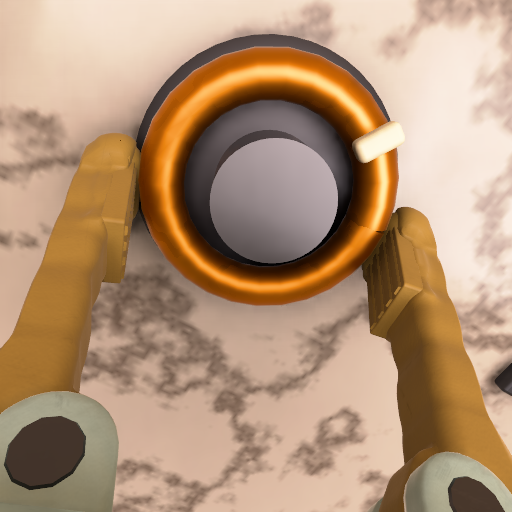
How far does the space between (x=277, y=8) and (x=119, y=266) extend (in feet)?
0.301

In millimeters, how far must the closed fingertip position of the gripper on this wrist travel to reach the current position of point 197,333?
63

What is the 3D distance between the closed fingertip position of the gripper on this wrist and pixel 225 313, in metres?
0.050

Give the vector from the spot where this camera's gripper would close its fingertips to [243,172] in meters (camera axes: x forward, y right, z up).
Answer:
(-0.028, -0.005, 0.007)

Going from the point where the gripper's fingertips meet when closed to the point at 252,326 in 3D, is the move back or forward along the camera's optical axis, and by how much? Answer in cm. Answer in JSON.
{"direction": "forward", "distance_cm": 3.1}

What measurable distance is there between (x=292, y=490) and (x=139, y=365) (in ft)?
0.355

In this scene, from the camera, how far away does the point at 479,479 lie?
6.5 cm

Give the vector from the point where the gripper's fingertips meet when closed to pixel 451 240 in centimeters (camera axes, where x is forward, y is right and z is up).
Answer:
(2.0, 7.5, -0.9)

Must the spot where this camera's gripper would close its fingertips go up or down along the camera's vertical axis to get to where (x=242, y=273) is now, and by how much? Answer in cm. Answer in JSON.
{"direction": "down", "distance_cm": 2.1}

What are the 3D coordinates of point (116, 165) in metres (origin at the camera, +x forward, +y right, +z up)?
(0.110, -0.039, 0.025)

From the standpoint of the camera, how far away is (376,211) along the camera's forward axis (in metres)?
0.123

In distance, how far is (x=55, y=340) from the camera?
67 millimetres

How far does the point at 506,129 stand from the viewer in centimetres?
13.9

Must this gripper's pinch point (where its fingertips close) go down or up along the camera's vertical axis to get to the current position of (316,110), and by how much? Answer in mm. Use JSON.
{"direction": "up", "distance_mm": 27}

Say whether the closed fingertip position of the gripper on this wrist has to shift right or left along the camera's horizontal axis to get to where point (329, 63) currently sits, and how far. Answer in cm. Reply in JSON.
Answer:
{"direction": "right", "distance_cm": 1.8}

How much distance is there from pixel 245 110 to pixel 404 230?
0.062 metres

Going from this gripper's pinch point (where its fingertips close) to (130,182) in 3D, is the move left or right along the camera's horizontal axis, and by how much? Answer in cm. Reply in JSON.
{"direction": "left", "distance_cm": 3.6}

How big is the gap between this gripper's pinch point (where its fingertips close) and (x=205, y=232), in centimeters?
2.1

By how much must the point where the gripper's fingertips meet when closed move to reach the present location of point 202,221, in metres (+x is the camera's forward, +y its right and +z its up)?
(0.001, -0.020, -0.004)

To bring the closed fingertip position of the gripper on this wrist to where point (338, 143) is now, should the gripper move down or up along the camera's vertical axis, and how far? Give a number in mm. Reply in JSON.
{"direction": "up", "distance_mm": 21}
